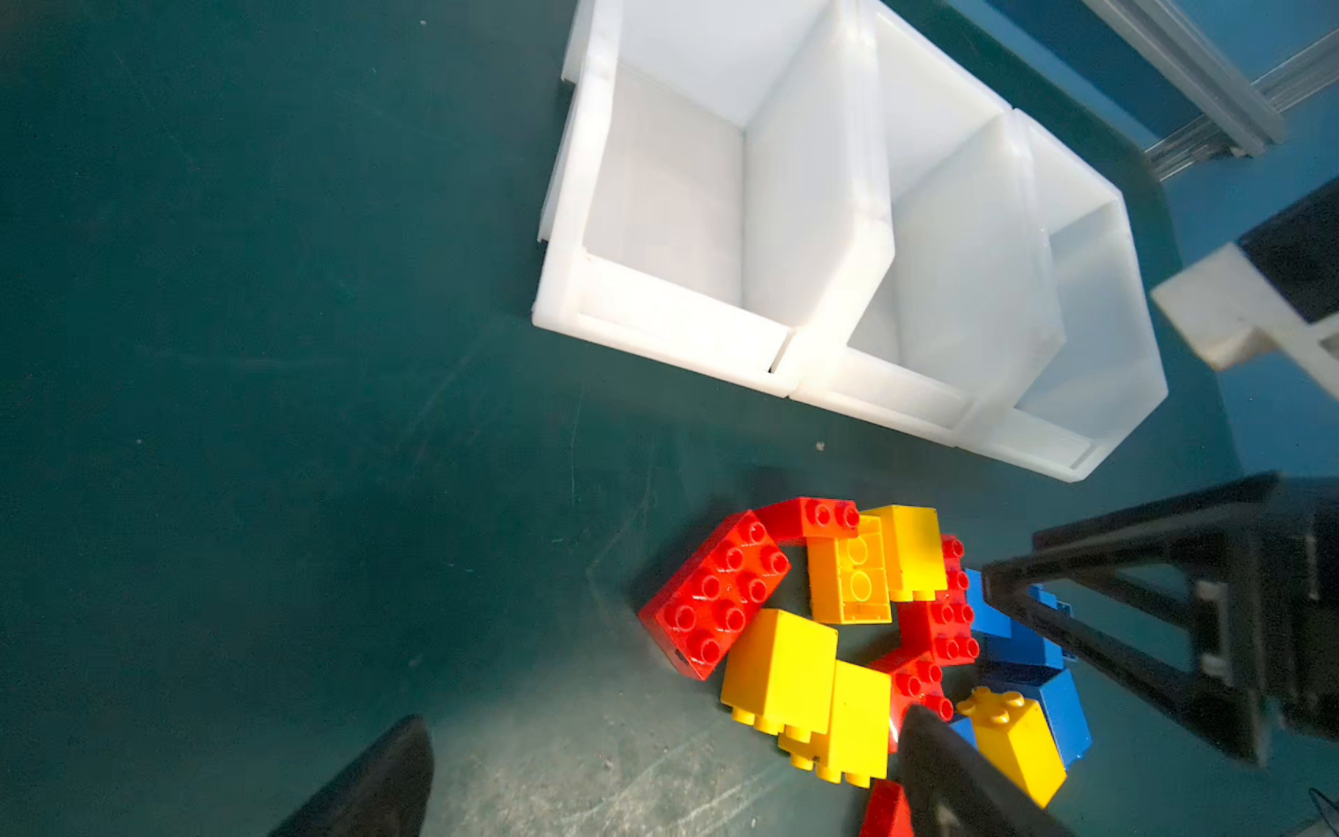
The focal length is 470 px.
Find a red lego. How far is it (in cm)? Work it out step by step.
Pixel: (704, 605)
Endpoints: (665, 653), (771, 539)
Apparent size = √((771 − 665)² + (653 − 539)²) = 156 px
Actual size ≈ 6.4 cm
Distance from the camera = focal length × actual size / apparent size = 470 × 6.4 / 156 = 19.3 cm
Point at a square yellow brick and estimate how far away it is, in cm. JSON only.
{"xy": [783, 655], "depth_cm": 18.4}
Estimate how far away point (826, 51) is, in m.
0.216
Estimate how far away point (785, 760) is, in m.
0.208
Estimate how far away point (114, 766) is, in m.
0.124
